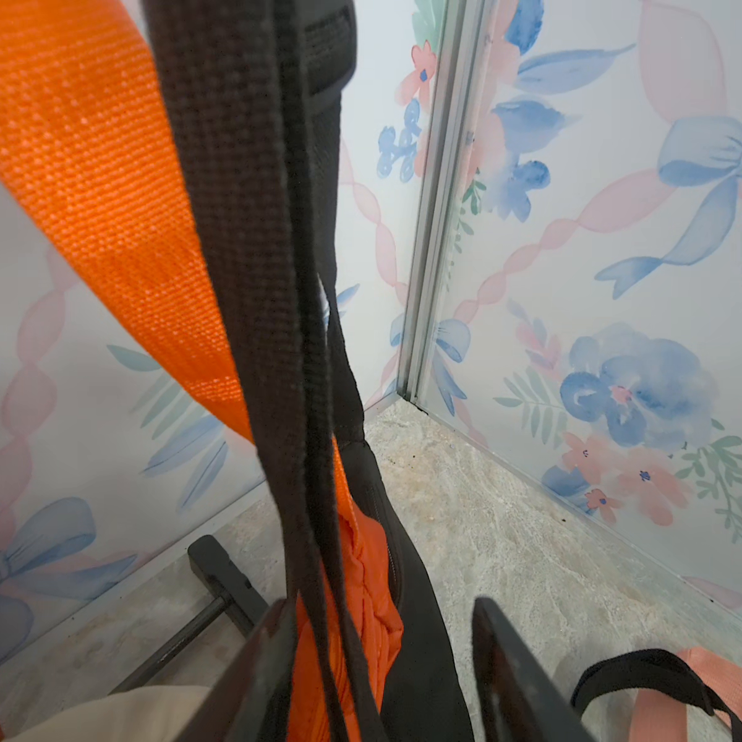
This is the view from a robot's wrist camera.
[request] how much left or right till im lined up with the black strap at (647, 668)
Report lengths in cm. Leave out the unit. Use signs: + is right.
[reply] 22.2
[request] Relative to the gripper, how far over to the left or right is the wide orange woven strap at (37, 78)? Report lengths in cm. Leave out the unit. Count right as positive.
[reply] -6.0
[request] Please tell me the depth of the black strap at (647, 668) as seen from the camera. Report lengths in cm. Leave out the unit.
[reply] 35.0
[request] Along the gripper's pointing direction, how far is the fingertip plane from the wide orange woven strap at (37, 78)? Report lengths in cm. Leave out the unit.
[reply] 2.4
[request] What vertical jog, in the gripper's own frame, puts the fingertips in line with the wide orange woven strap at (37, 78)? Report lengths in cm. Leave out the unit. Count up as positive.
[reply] 9.9
